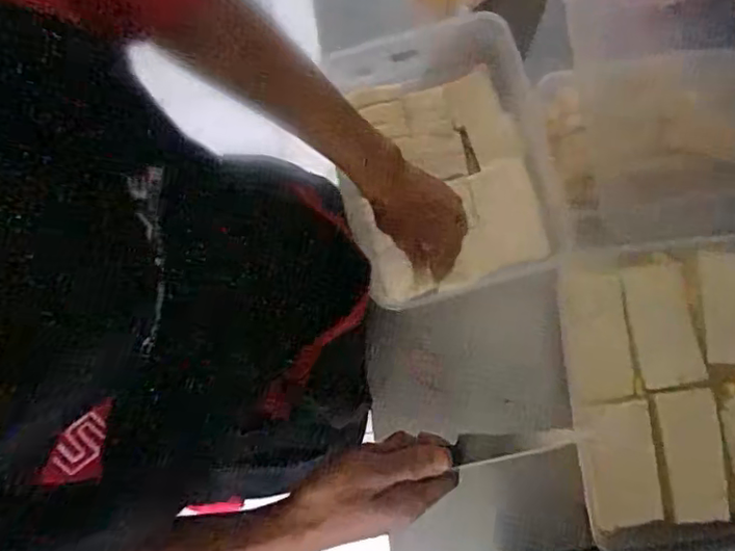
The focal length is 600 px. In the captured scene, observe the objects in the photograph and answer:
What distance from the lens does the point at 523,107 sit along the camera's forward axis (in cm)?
64.8

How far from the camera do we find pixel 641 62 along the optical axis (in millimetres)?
591

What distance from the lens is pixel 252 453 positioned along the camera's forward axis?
48.4cm

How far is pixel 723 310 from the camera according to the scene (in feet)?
2.017

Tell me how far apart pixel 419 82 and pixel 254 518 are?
475mm

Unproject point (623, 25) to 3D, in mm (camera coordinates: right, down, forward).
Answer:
(274, -269, 586)

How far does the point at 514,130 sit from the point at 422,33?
0.488 feet

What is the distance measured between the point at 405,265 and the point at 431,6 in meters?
0.323

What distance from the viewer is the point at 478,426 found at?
0.649 meters

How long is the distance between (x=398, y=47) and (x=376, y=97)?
0.063 m

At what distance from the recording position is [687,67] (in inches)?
22.52

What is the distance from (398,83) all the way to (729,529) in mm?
569

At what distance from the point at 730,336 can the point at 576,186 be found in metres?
0.237

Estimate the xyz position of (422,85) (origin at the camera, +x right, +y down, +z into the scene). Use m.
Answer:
(0.067, -0.225, 0.689)

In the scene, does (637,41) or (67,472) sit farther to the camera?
(637,41)

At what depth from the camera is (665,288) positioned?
583 mm

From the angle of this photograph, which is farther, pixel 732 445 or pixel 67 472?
pixel 732 445

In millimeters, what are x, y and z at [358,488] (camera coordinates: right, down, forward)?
(-2, 150, 459)

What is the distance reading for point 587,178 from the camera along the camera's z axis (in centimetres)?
61.5

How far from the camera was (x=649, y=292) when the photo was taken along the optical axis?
0.596m

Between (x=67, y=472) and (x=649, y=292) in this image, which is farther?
(x=649, y=292)
